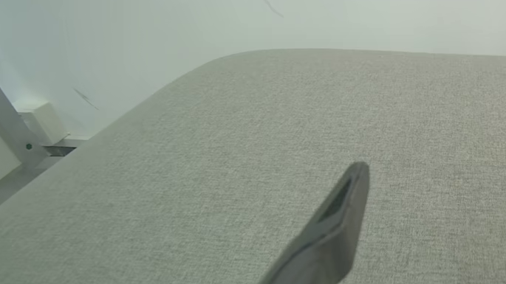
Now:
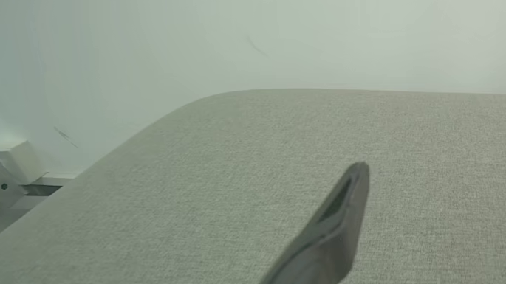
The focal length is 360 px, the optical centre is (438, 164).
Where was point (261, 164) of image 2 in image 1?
[272, 133]
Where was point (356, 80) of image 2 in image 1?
[365, 52]
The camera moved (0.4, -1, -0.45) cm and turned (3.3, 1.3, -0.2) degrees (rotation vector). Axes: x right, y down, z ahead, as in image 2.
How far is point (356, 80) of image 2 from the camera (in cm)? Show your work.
In image 1: (365, 52)
Lens distortion: small
With the camera's turn undone = (365, 52) rotated by (-3.3, -1.3, 0.2) degrees = (358, 74)
Disparity in y = 74 - 80 = -6 px, too small to triangulate
Depth ≈ 63.2 cm
